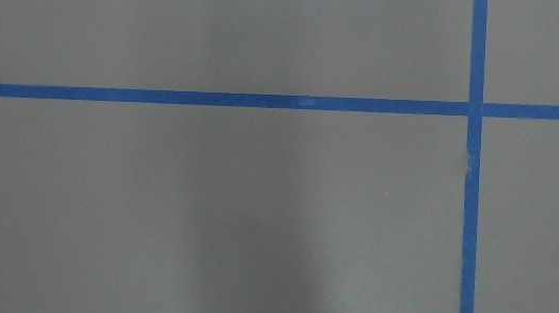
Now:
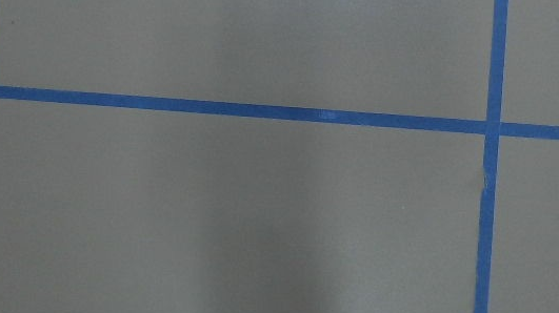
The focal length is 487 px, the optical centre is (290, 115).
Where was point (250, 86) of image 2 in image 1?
[226, 75]
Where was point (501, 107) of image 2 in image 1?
[484, 88]
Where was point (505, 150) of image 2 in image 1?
[489, 132]
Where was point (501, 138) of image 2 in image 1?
[484, 119]
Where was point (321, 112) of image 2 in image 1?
[301, 99]
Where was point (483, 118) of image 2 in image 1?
[466, 99]
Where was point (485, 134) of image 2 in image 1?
[468, 116]
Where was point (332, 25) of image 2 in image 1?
[309, 9]
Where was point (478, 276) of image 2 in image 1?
[464, 259]
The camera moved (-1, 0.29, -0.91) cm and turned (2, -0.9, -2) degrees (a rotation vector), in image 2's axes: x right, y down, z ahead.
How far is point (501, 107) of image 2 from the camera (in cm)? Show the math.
In image 1: (484, 88)
Lens distortion: small
Corrected for the turn = (484, 88) rotated by (-2, 0.9, 2) degrees = (493, 112)
Shift in x = 493 − 501 = -8 px, too small to triangulate
Depth by eye ≈ 35.8 cm
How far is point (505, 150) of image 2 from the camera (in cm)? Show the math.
In image 1: (489, 132)
Lens distortion: small
Corrected for the turn = (489, 132) rotated by (-2, 0.9, 2) degrees = (497, 156)
Shift in x = 497 − 505 = -8 px, too small to triangulate
Depth by eye ≈ 35.6 cm
